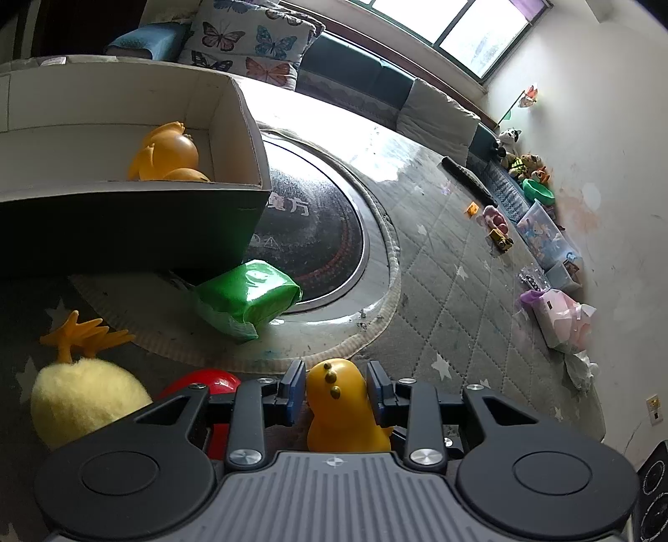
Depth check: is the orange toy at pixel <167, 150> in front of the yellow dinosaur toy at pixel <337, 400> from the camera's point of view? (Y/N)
N
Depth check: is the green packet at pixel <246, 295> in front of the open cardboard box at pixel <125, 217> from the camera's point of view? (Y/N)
N
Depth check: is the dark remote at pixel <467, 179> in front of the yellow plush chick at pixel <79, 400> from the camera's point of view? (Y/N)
N
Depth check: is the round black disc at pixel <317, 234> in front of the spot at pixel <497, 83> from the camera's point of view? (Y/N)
Y
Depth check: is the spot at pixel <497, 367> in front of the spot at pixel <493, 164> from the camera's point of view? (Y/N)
Y
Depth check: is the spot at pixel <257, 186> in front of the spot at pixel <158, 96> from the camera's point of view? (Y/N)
Y
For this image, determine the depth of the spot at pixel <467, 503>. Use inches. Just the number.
2
